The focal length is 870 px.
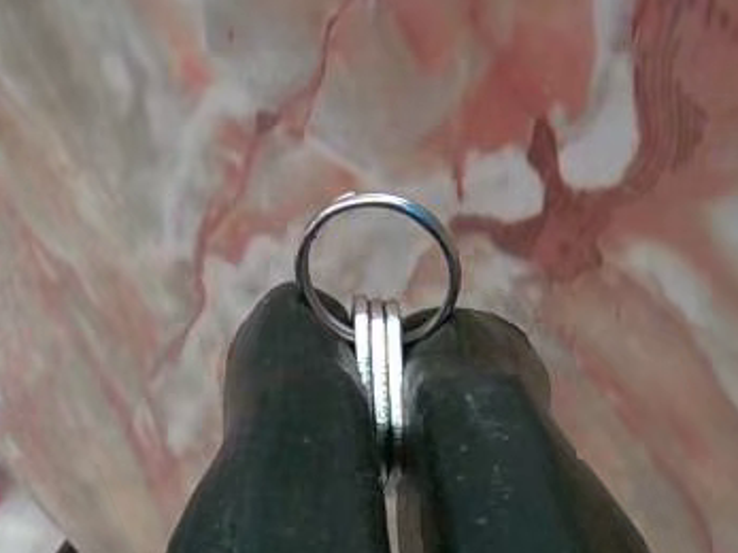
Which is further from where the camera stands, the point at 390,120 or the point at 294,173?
the point at 294,173

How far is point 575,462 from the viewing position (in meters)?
0.072

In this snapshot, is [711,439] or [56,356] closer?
[711,439]

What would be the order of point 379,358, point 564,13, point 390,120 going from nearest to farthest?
point 379,358 → point 564,13 → point 390,120

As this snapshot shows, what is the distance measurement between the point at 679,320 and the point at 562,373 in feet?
0.150

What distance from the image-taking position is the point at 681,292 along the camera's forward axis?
22.1 centimetres

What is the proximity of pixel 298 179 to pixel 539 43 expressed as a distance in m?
0.118

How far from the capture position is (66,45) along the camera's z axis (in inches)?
15.69

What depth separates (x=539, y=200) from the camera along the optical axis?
9.47 inches

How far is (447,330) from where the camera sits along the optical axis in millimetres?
97

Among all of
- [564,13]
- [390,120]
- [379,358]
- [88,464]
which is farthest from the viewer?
[88,464]

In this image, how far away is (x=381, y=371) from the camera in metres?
0.089

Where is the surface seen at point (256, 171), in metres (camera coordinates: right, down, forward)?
(-0.043, -0.040, 0.331)

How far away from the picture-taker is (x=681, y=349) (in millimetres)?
228

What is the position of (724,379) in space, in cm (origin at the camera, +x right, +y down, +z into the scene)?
(8.9, 2.6, 22.4)

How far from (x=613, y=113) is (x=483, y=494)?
0.547ft

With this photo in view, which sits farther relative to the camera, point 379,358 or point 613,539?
point 379,358

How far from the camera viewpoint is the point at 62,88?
1.378ft

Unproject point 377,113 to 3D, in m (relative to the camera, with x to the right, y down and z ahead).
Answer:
(0.002, -0.051, 0.271)

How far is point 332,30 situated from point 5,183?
341 mm

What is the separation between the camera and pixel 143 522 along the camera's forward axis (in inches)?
24.06

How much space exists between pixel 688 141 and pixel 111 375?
41.7cm

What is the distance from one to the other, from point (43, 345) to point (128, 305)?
18.1cm
